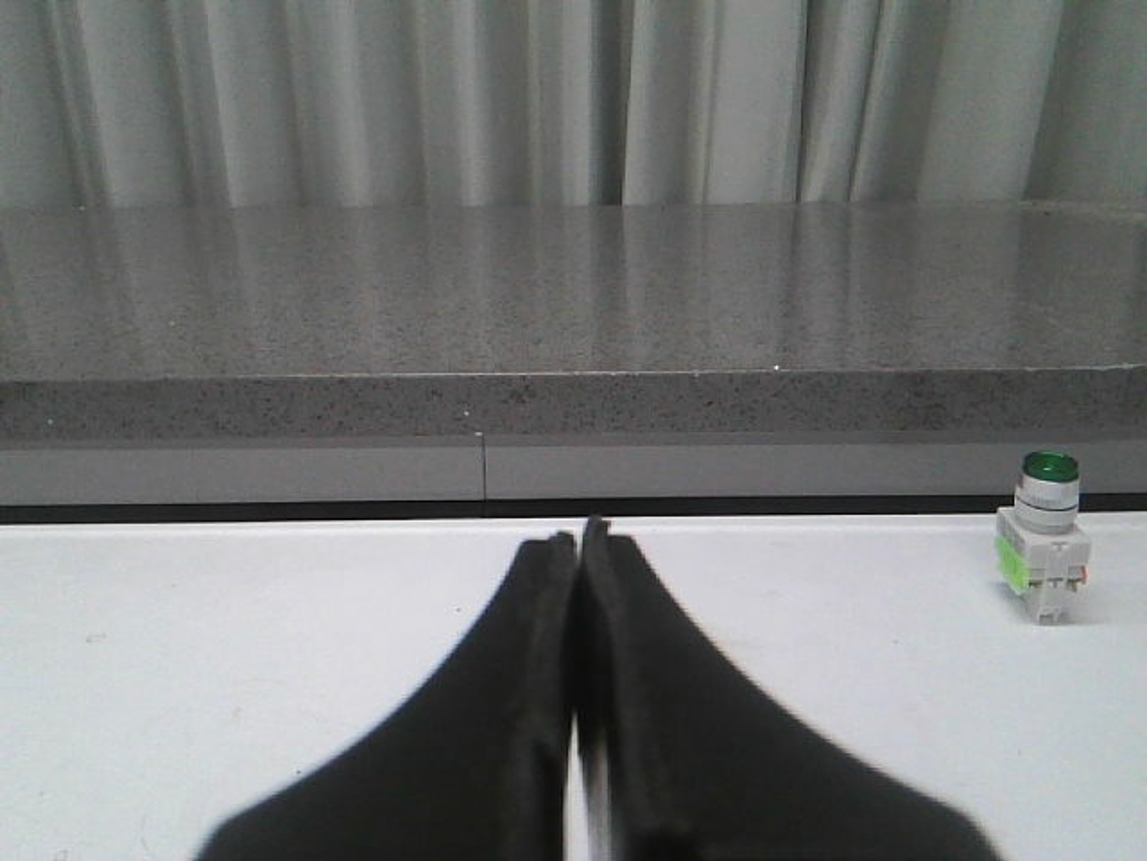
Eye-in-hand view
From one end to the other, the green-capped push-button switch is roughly 8.4 centimetres.
